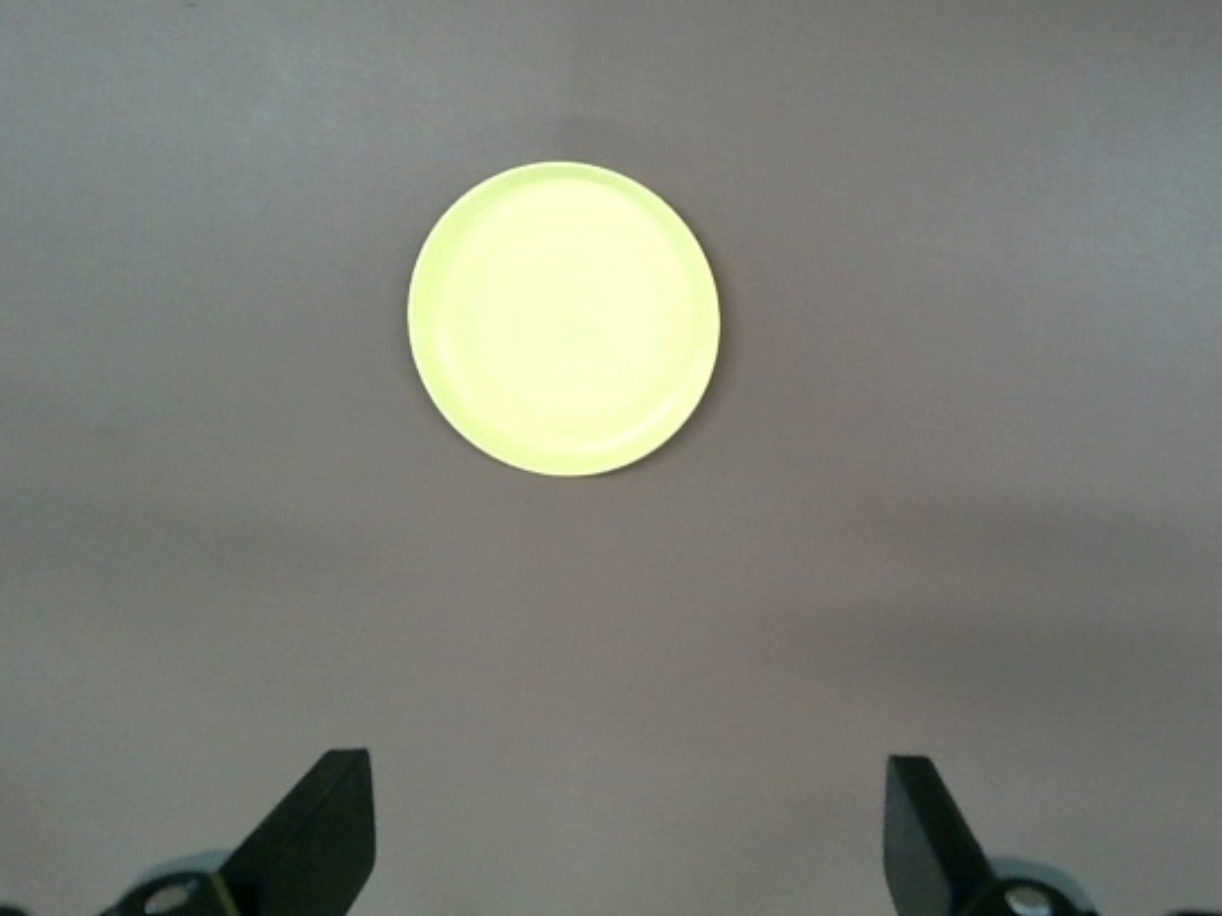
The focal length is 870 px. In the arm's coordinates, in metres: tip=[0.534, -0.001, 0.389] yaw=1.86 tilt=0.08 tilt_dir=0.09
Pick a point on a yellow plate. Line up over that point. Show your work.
Yellow plate: pixel (563, 311)
Where the gripper would land: (682, 436)
Gap right in the image ≈ -0.071 m
Gap up in the image ≈ 0.078 m
Image right, in the arm's axes = (cos(yaw), sin(yaw)) = (cos(1.86), sin(1.86)) = (-0.285, 0.958)
Image up, in the arm's axes = (-sin(yaw), cos(yaw)) = (-0.958, -0.285)
Move = gap right · image right + gap up · image up = -0.071 · (-0.285, 0.958) + 0.078 · (-0.958, -0.285) = (-0.054, -0.090) m
Target = tip + move = (0.534, -0.001) + (-0.054, -0.090) = (0.480, -0.091) m
Length of the move = √((-0.054)² + (-0.090)²) = 0.105 m
Lined up already (within 0.02 m)? 0.105 ≥ 0.02, so no
